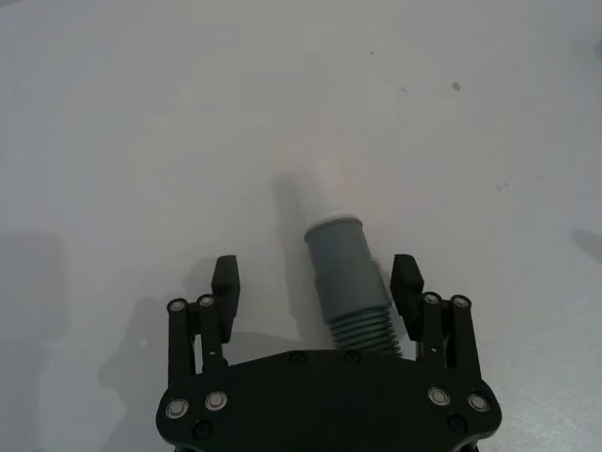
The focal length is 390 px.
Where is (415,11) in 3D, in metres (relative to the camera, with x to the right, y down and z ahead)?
(0.068, -0.128, 0.228)

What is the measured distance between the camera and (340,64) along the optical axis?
8.25 inches

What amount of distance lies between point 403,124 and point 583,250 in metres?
0.11

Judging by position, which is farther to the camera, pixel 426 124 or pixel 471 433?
pixel 426 124

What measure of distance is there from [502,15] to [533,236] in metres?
0.15

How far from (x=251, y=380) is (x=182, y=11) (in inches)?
8.26

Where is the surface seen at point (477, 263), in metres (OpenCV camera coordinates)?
(0.083, 0.017, 0.179)

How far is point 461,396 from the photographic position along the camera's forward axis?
10.4cm

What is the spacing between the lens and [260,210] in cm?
18.8

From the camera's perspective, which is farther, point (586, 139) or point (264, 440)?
point (586, 139)

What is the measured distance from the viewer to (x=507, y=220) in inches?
7.45

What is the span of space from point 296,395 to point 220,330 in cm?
4.9

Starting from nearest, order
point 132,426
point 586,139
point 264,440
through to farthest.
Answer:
point 264,440, point 132,426, point 586,139

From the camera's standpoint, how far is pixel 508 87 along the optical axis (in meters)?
0.22

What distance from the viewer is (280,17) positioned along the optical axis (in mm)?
219

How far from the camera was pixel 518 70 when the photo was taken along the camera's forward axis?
0.741 ft

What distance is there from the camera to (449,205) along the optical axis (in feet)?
0.61
